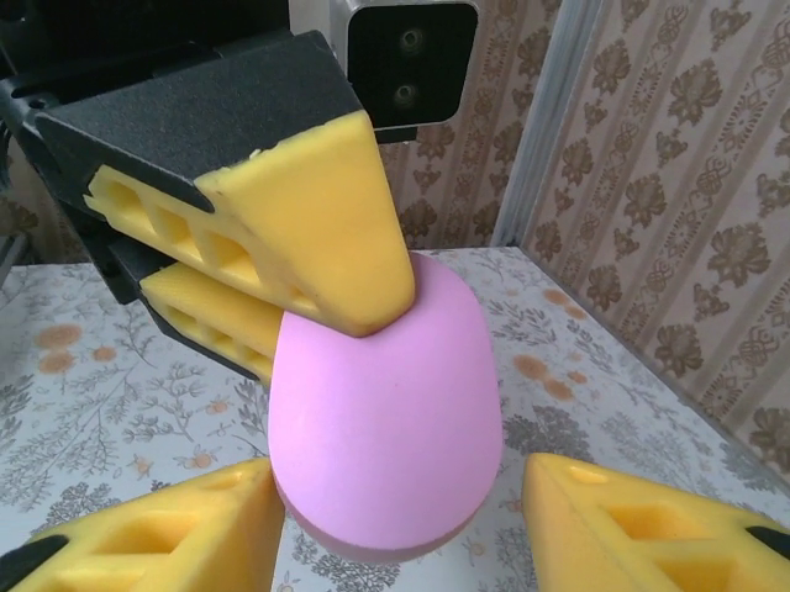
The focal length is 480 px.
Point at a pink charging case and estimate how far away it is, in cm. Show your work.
Position in the image: (385, 419)
Edge pixels: (269, 422), (498, 397)
Span in the image = sqrt((498 - 269)**2 + (422 - 397)**2) = 230 px
Actual span ~ 4.0 cm
Depth = focal length * actual span / span in the image = 480 * 4.0 / 230 = 8.3 cm
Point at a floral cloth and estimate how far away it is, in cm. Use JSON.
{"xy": [116, 413], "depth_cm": 41.0}
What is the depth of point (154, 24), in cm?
11.8
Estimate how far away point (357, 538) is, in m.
0.070
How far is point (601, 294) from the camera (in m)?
0.711
